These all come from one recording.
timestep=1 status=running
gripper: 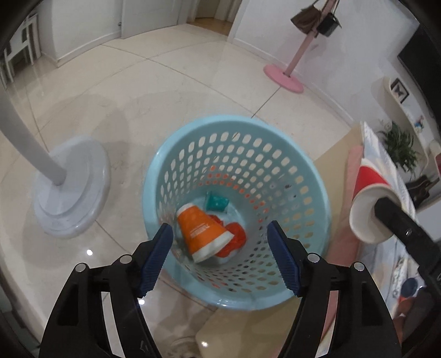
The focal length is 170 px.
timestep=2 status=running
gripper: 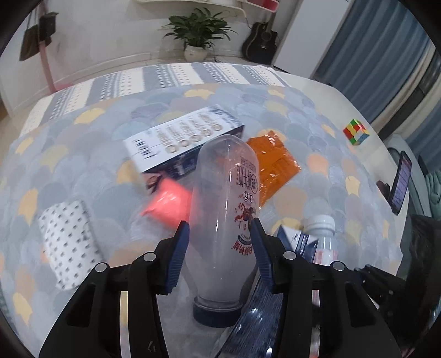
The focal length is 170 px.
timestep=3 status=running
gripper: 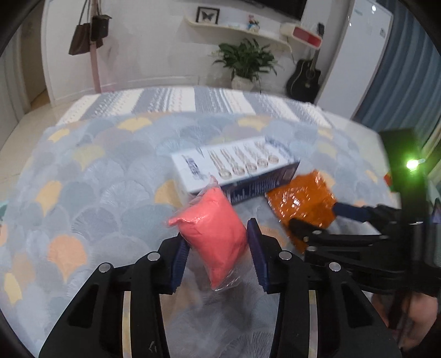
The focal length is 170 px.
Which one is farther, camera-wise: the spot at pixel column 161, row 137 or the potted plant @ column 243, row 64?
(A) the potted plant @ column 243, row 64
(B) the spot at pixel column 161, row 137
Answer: (A) the potted plant @ column 243, row 64
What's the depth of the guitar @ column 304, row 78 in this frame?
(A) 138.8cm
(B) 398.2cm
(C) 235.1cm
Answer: (A) 138.8cm
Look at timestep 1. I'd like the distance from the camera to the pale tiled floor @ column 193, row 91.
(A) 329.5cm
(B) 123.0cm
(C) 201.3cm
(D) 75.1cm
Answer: (D) 75.1cm
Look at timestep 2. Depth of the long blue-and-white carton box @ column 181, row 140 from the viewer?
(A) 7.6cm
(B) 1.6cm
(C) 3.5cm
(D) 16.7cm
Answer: (D) 16.7cm
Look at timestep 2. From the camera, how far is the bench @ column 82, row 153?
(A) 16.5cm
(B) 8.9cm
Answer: (A) 16.5cm
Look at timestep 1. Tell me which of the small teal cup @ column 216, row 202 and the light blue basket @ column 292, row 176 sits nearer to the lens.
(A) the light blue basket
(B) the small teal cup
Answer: (A) the light blue basket
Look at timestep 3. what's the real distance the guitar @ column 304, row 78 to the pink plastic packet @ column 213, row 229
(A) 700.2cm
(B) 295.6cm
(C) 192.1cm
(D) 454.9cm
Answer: (C) 192.1cm
